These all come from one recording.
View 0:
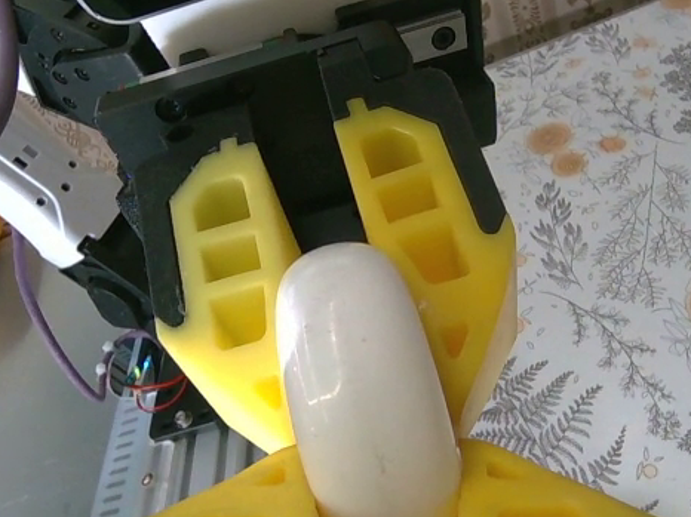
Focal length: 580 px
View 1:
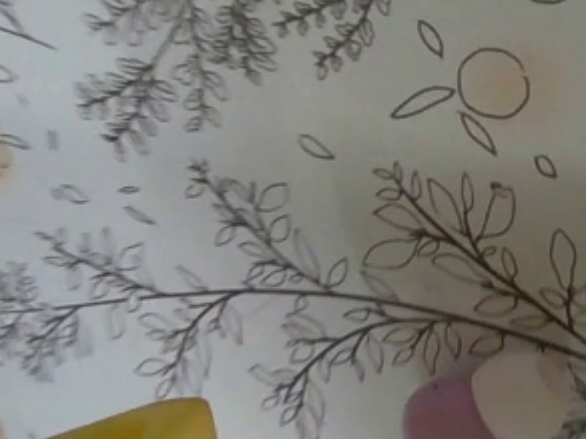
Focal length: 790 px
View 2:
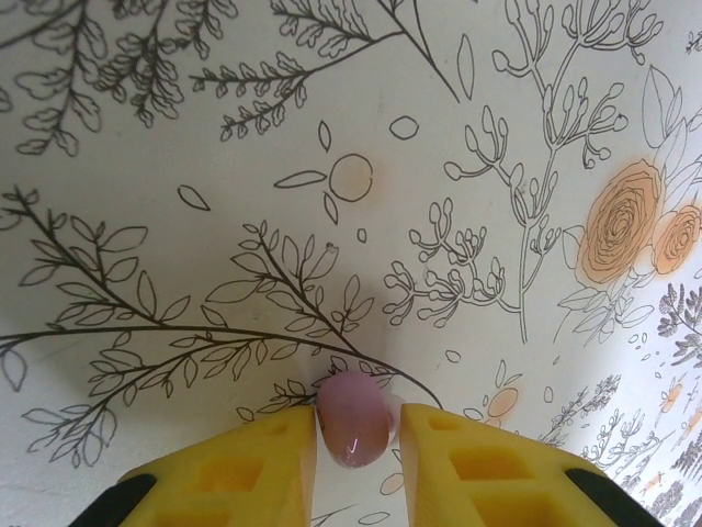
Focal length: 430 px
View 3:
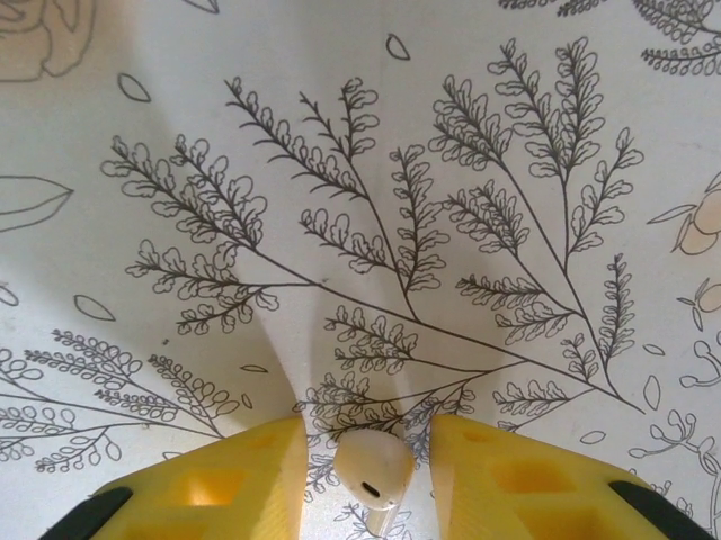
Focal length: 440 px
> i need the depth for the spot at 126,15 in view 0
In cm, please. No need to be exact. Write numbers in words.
eleven centimetres
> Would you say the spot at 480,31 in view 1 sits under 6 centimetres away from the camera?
no
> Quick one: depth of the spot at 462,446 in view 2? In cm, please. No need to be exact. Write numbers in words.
seven centimetres
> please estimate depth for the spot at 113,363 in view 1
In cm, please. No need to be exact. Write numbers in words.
fifteen centimetres
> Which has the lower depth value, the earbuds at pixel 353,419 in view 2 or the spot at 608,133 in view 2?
the earbuds at pixel 353,419 in view 2
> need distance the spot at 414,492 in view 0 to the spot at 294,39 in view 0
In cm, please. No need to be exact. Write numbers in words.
eleven centimetres
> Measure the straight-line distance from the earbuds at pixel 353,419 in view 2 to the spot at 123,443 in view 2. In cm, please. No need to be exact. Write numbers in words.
four centimetres
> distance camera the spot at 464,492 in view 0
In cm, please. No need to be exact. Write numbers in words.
eight centimetres
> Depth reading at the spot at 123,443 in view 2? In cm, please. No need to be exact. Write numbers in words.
eight centimetres
